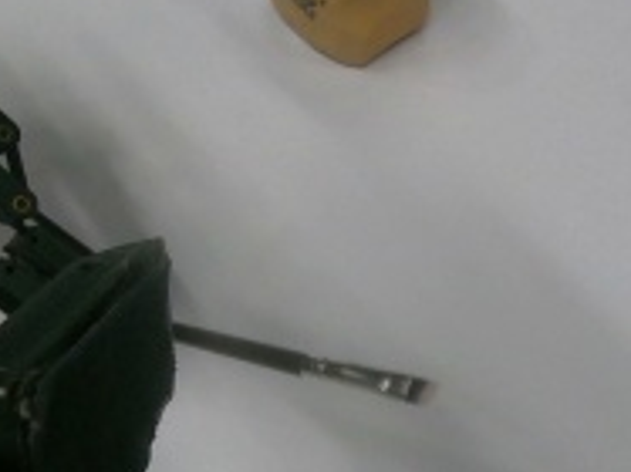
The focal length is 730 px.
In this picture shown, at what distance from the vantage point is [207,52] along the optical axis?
0.379 meters

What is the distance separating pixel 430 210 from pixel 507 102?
2.87 inches

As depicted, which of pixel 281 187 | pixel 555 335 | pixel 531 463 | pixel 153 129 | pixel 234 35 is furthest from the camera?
pixel 234 35

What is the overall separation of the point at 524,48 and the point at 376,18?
0.082 meters

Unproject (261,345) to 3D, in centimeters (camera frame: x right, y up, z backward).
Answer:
(-2.1, -4.4, -29.6)

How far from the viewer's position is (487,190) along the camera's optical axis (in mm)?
324

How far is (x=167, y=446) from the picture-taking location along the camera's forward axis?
0.279 meters

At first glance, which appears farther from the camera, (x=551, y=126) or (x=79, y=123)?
(x=79, y=123)

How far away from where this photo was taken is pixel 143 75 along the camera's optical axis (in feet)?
1.227

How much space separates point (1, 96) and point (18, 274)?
0.573 ft

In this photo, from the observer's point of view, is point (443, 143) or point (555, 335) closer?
point (555, 335)

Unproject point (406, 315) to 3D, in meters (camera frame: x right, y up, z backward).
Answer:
(0.038, -0.032, -0.297)

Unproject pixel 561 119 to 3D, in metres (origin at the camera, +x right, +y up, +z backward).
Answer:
(0.118, 0.055, -0.341)

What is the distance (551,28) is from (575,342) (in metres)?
0.173

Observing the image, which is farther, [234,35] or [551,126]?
[234,35]

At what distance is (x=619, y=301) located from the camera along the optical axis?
0.291 metres

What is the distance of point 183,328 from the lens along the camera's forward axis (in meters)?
0.302

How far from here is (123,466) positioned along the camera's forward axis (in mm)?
81

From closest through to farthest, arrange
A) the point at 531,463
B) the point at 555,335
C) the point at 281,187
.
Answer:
the point at 531,463 → the point at 555,335 → the point at 281,187

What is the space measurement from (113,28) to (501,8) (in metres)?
0.203

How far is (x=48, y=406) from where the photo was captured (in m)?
0.067

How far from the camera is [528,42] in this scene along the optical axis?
36.7cm

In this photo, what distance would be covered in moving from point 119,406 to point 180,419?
0.697 ft
